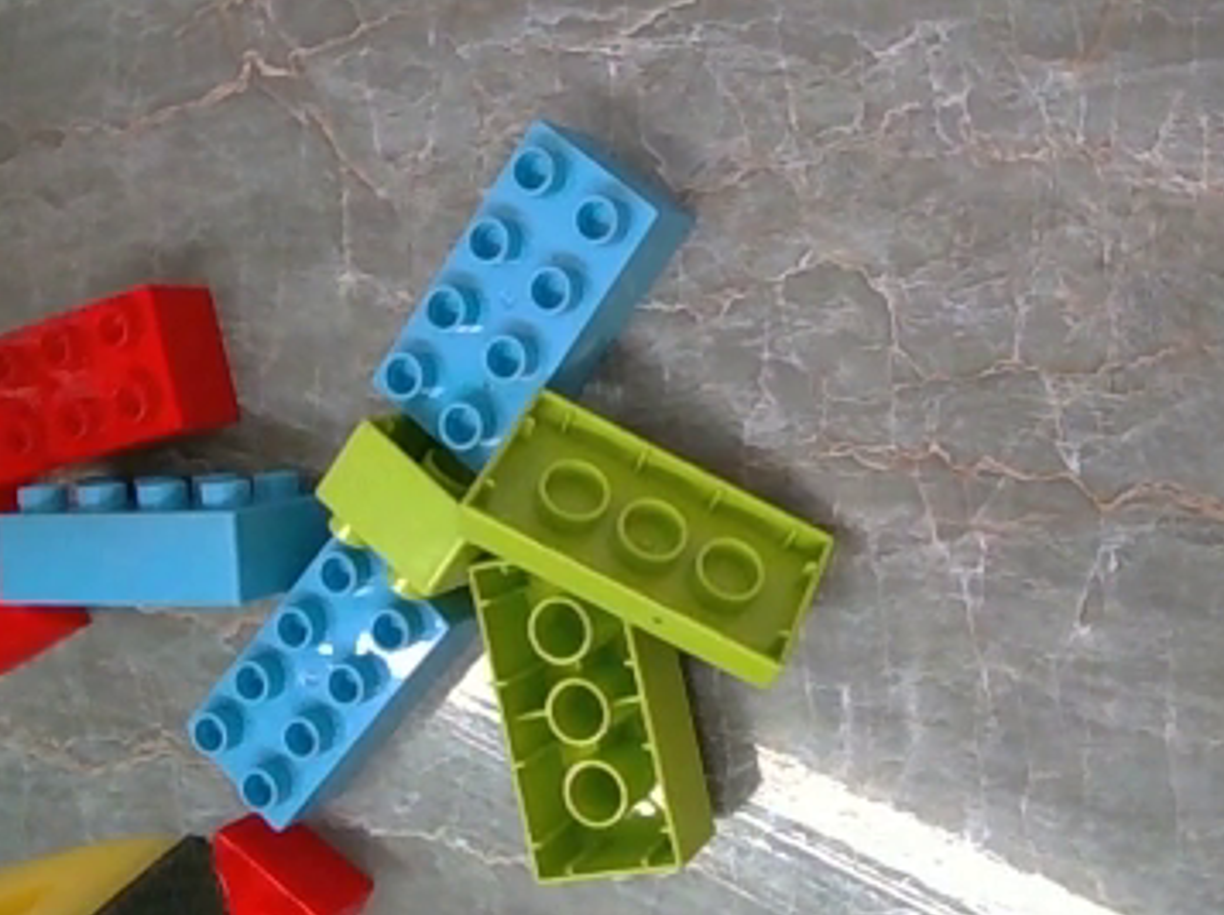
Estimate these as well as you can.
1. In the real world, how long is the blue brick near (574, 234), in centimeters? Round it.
6 centimeters
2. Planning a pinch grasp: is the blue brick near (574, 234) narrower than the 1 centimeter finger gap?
no
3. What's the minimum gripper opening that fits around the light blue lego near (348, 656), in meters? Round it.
0.03 meters
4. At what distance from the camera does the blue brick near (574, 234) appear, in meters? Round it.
0.25 meters
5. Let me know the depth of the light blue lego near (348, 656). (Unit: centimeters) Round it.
27 centimeters
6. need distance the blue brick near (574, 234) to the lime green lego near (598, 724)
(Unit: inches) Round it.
4 inches
